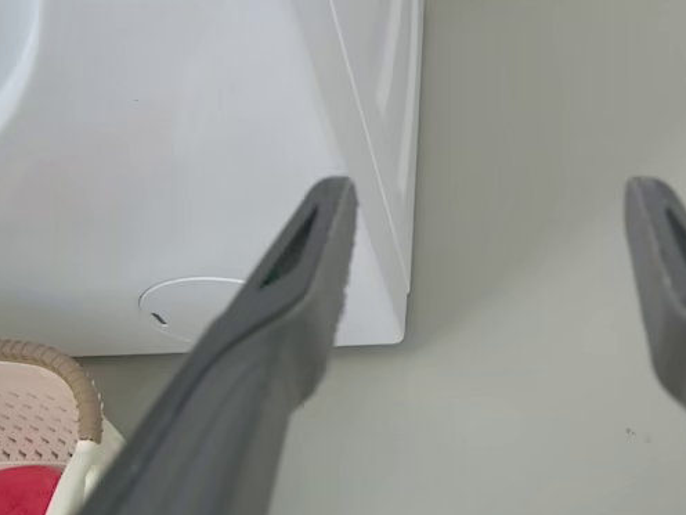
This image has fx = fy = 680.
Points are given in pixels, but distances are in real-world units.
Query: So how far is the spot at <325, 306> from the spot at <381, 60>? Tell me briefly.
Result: Best guess: 39.9 cm.
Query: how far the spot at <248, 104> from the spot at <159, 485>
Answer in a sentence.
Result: I'd say 26.5 cm.
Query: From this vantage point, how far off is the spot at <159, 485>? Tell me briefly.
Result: Somewhere near 7.1 cm.
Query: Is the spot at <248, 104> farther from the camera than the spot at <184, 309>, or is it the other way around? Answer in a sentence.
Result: I think the spot at <184, 309>.
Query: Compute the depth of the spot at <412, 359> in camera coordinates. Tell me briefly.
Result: Looks like 54.8 cm.
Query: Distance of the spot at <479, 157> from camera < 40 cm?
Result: No.
